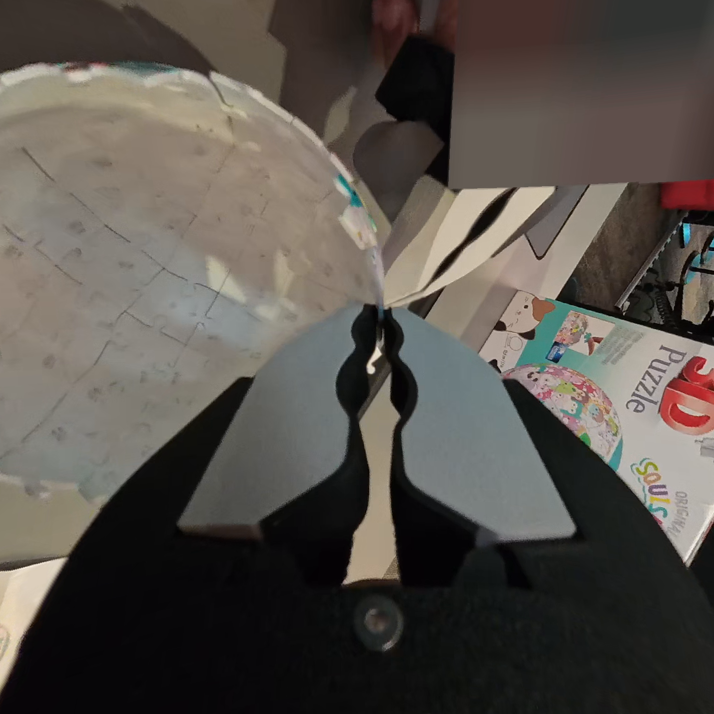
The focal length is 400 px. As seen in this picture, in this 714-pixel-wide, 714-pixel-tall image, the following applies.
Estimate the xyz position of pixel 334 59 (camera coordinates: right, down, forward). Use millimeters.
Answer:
(-10, -148, 195)

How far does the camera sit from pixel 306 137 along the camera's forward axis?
11.1 cm

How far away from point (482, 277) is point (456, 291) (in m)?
0.031

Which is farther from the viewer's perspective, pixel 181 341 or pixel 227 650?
pixel 181 341

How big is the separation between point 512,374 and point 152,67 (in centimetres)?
31.1

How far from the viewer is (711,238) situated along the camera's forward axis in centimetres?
278.9

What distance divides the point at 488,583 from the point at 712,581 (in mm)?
1438

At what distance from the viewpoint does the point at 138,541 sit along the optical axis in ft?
0.211

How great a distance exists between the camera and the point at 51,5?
137 millimetres

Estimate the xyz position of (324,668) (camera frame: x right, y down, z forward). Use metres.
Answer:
(-0.003, 0.035, 0.047)

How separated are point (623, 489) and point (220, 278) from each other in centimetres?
16.6

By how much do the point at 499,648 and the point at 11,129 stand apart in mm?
145

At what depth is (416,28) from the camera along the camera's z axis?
0.161 metres

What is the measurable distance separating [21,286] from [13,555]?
14.0 centimetres

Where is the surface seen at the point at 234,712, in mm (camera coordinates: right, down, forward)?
(-13, 37, 44)

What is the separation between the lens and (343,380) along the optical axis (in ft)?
0.314

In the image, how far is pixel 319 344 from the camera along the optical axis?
0.106 m

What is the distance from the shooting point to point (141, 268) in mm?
168

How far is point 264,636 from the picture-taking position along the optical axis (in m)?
0.050
